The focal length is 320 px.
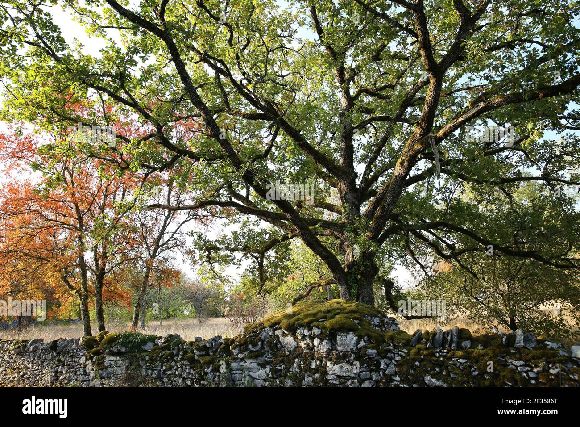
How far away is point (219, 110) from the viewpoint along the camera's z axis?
38.0 ft

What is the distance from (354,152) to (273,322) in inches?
348

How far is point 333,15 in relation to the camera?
8117 mm

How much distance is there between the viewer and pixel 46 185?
934 centimetres

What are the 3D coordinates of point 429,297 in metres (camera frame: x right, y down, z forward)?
(5.95, 3.56, 13.52)

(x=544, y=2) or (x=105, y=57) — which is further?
(x=105, y=57)

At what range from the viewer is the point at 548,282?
10688mm

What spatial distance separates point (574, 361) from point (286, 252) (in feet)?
35.3

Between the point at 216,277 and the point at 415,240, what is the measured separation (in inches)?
367

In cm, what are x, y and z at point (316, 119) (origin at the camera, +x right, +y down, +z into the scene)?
(103, -371, 1249)

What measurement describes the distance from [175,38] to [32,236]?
1162 cm

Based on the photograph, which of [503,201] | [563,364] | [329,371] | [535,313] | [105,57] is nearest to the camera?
[563,364]

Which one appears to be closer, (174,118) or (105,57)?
(105,57)

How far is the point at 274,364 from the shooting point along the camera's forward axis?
695 centimetres

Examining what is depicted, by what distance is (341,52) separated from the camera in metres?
9.63

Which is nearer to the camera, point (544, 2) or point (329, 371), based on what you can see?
point (329, 371)

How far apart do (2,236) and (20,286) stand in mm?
4828

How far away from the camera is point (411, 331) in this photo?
9.39 metres

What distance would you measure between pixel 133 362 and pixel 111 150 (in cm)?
652

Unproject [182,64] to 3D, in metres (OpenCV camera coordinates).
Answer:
(-3.03, -4.19, 8.98)

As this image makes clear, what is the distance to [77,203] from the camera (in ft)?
47.5

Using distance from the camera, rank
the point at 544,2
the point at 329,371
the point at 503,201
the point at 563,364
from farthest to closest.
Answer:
the point at 503,201, the point at 544,2, the point at 329,371, the point at 563,364

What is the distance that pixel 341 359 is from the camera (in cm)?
634
